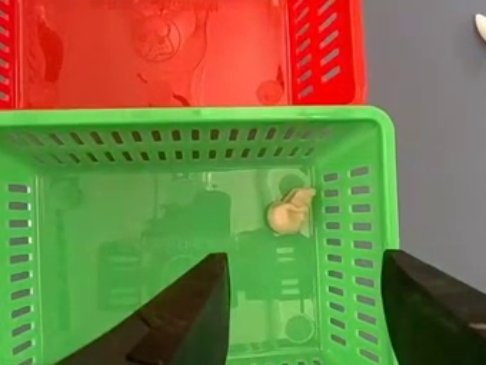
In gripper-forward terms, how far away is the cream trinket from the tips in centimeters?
Roughly 9.1 centimeters.
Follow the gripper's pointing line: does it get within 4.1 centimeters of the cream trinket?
yep
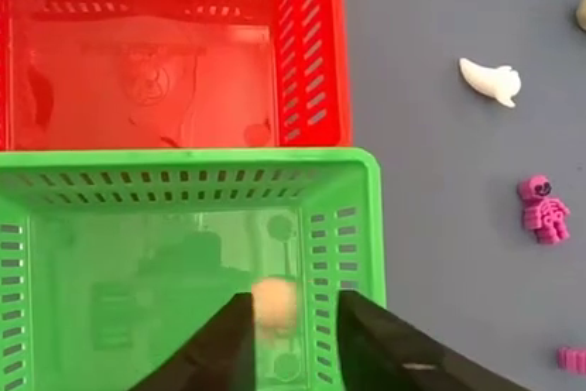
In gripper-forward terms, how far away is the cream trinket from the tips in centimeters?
Roughly 9.2 centimeters.
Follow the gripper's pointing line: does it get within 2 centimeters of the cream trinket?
nope
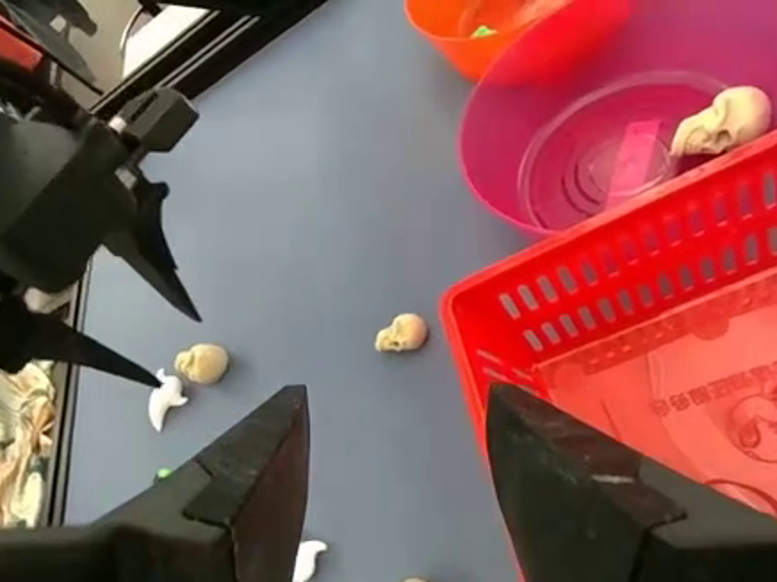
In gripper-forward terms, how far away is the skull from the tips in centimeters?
Roughly 12.8 centimeters.
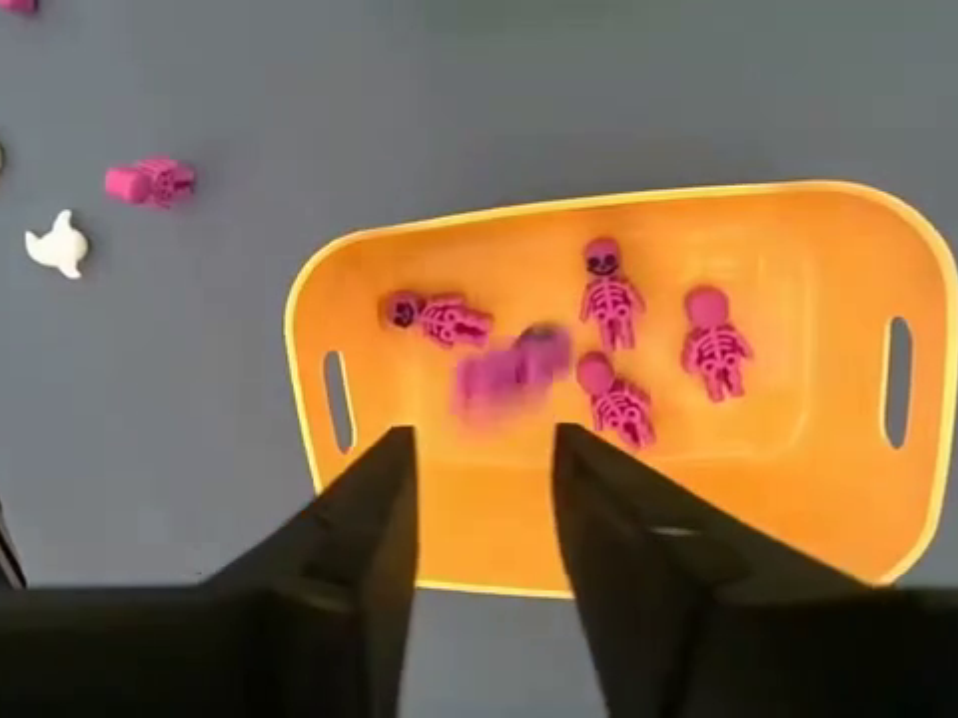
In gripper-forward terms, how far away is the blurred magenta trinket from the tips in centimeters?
Roughly 10.9 centimeters.
